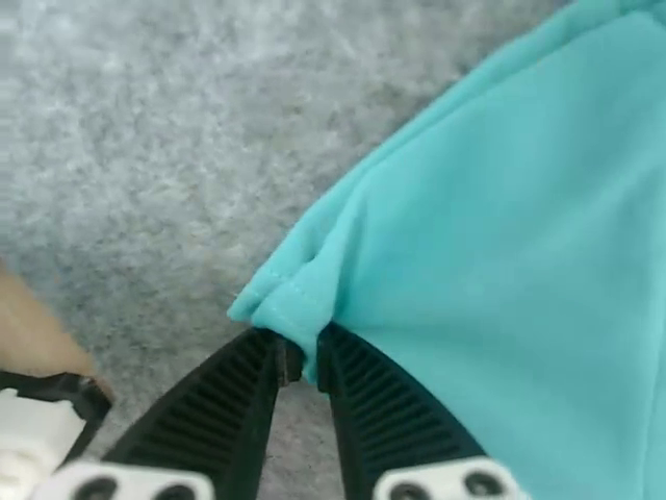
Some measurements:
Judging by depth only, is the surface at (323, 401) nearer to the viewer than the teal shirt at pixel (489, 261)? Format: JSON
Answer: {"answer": false}
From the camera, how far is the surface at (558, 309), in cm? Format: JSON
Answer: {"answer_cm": 11.3}
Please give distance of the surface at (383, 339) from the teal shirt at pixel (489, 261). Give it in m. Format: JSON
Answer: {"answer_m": 0.033}
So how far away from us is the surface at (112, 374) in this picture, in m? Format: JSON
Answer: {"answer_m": 0.126}
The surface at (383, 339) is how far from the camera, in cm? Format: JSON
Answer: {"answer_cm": 12.0}
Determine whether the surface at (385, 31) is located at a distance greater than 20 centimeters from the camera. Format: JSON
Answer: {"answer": false}
